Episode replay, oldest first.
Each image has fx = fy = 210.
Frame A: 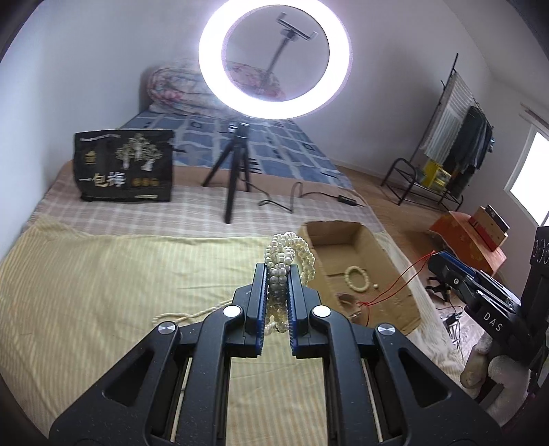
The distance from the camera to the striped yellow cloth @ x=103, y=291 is twenty-two centimetres.
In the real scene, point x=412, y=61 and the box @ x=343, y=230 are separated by two hundred six centimetres, point to point.
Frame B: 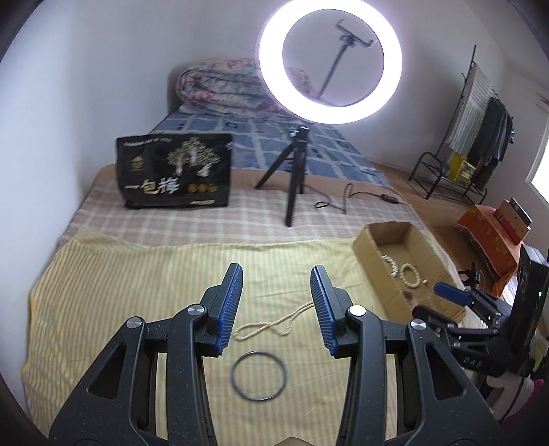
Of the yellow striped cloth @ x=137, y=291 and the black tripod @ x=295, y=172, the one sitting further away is the black tripod.
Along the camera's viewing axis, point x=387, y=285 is thirty centimetres out.
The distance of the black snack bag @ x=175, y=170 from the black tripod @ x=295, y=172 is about twenty-three centimetres.
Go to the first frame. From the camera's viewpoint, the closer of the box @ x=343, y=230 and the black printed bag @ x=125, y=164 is the black printed bag.
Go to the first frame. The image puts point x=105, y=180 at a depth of thirty-two centimetres.
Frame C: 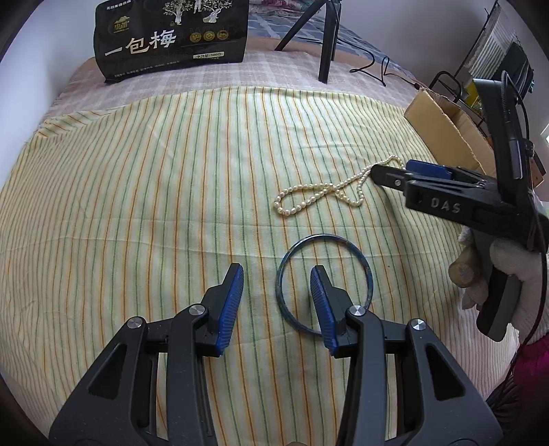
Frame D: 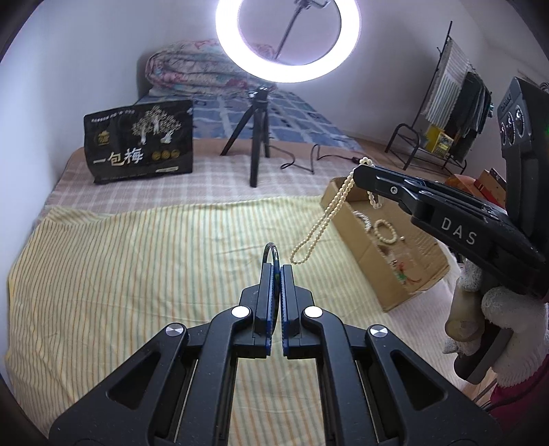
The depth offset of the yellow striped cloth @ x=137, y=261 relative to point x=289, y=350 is eighteen centimetres.
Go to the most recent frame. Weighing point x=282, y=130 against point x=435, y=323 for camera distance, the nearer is point x=435, y=323.
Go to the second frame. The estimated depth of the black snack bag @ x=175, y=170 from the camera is thirty-six centimetres.
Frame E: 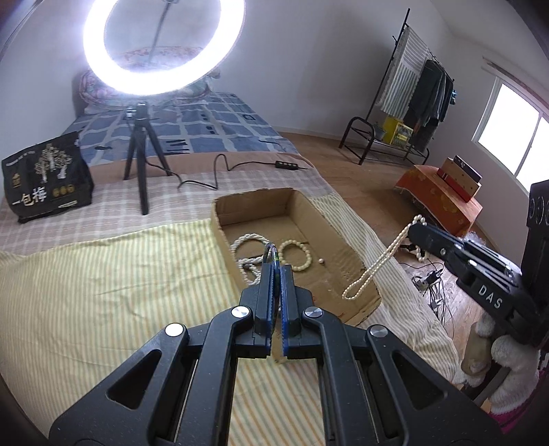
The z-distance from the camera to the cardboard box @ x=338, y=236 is thirty-three centimetres.
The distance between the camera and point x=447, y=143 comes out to two hundred centimetres.
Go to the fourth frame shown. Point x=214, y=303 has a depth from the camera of twenty-four centimetres.
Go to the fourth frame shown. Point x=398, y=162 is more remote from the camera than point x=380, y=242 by one hundred thirty-eight centimetres.
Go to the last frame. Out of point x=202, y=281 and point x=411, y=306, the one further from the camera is point x=411, y=306.
